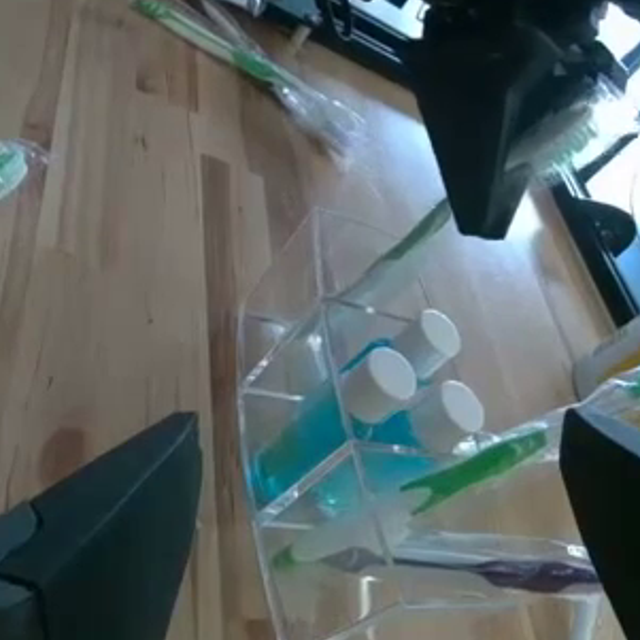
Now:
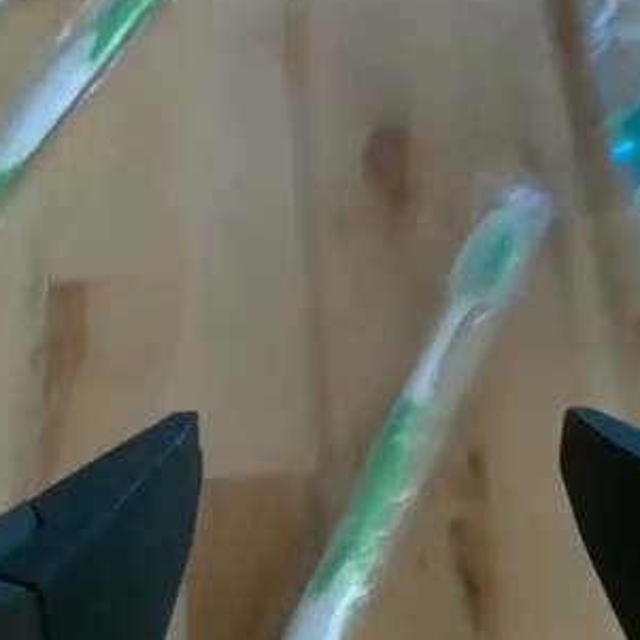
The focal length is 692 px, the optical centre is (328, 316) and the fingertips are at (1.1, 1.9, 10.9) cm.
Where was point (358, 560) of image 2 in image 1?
out of view
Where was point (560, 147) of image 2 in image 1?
[205, 470]
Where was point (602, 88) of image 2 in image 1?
[241, 429]
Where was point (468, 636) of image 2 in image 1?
out of view
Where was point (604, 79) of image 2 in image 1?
[243, 423]
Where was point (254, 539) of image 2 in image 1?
out of view
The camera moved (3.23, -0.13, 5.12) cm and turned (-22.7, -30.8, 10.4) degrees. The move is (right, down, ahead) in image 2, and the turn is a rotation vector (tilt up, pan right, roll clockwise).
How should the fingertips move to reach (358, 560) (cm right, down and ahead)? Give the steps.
Match in image 1: out of view, so can't triangulate
Depth: about 18.9 cm
Right of the camera = (x - centre x) * depth / focal length = (358 - 328) * 18.9 / 692 = 0.8 cm
Down from the camera = (y - centre y) * depth / focal length = (560 - 316) * 18.9 / 692 = 6.7 cm
Offset = (right, down, depth) - fingertips = (0.8, 6.7, 18.9) - (1.1, 1.9, 10.9) = (-0.3, 4.8, 8.0) cm
Between the fingers? no
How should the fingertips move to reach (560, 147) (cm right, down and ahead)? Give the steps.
Match in image 1: (205, 470)
Lens distortion: small
Without the rotation = (205, 470) rotated by (22.7, 30.8, -10.4) degrees = (598, 172)
Shift in x = 598 - 560 = 38 px
Pixels from centre = 598 - 328 = 270 px
Depth = (focal length * move right - pixels from centre * move ahead) / shift = (692 * 3.23 - 270 * 5.12) / 38 = (2235.16 - 1382.4) / 38 = 852.76 / 38 = 22.4 cm
Right of the camera = (x - centre x) * depth / focal length = (560 - 328) * 22.4 / 692 = 7.5 cm
Down from the camera = (y - centre y) * depth / focal length = (147 - 316) * 22.4 / 692 = -5.5 cm
Offset = (right, down, depth) - fingertips = (7.5, -5.5, 22.4) - (1.1, 1.9, 10.9) = (6.4, -7.4, 11.5) cm
Between the fingers? no
